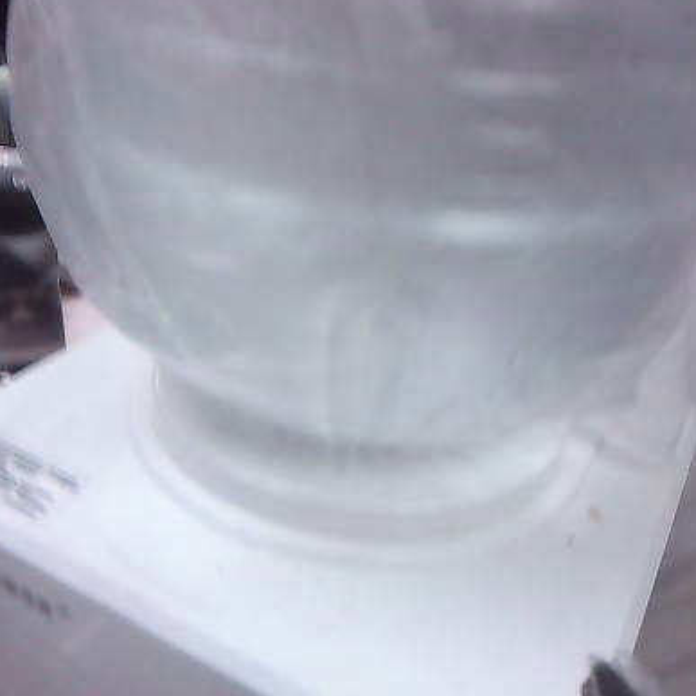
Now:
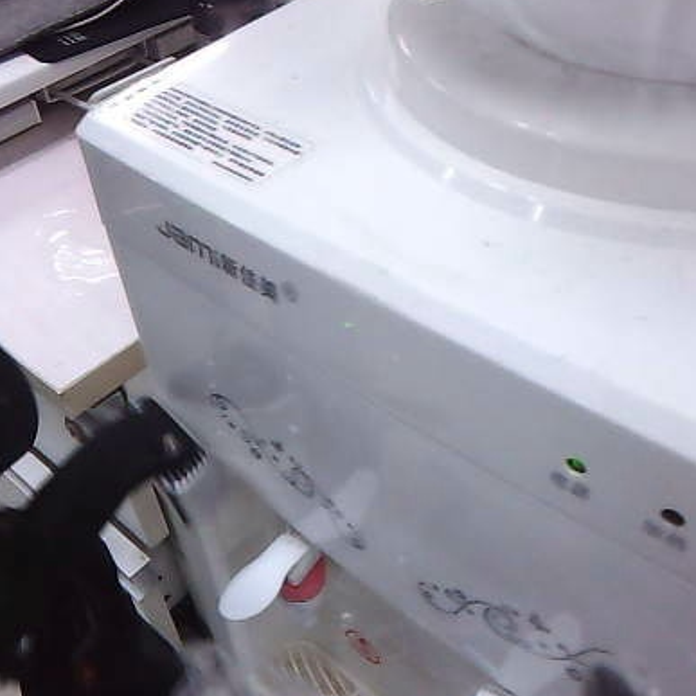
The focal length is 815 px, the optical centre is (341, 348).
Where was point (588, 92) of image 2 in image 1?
[293, 452]
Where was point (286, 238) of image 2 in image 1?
[62, 568]
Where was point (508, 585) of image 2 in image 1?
out of view
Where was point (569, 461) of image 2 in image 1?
out of view
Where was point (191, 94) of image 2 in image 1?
out of view
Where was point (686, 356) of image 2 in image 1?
[354, 660]
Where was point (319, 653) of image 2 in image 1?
out of view
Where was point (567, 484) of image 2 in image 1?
out of view
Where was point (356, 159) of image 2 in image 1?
[123, 495]
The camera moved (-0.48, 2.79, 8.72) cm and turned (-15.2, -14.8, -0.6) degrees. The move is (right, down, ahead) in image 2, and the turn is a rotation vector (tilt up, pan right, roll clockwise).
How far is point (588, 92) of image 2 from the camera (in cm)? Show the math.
Same point in image 1: (293, 452)
Lens distortion: small
Without the rotation = (293, 452) rotated by (15.2, 14.8, 0.6) degrees = (507, 234)
Shift in y = 234 - 92 = 142 px
Pixels from centre = 234 - 348 = -114 px
Depth = (focal length × move down - pixels from centre × move ahead) / shift = (815 × 2.79 - (-114) × 8.72) / 142 = (2273.85 - (-994.08)) / 142 = 3267.93 / 142 = 23.0 cm
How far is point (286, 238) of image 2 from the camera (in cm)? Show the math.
Same point in image 1: (62, 568)
Lens distortion: small
Without the rotation = (62, 568) rotated by (15.2, 14.8, 0.6) degrees = (288, 339)
Shift in y = 339 - 238 = 101 px
Pixels from centre = 339 - 348 = -9 px
Depth = (focal length × move down - pixels from centre × move ahead) / shift = (815 × 2.79 - (-9) × 8.72) / 101 = (2273.85 - (-78.48)) / 101 = 2352.33 / 101 = 23.3 cm
